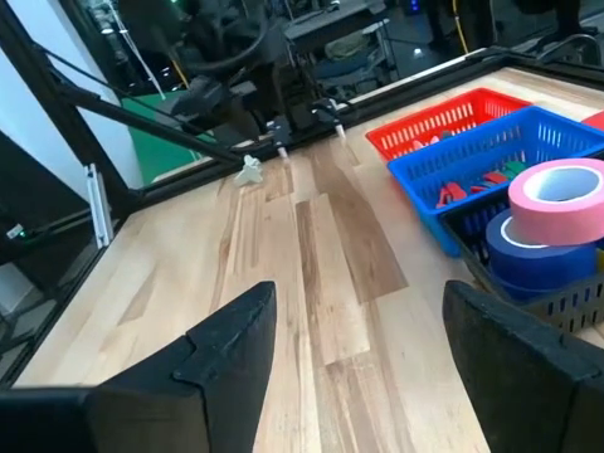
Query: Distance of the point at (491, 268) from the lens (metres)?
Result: About 0.270 m.
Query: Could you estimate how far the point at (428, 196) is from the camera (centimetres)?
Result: About 40.3 cm.
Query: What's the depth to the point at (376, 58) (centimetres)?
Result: About 333.5 cm.
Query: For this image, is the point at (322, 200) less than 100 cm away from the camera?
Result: Yep.
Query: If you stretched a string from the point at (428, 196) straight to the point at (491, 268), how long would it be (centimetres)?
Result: About 14.5 cm.
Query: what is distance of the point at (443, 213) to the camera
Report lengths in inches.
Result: About 11.5 in.
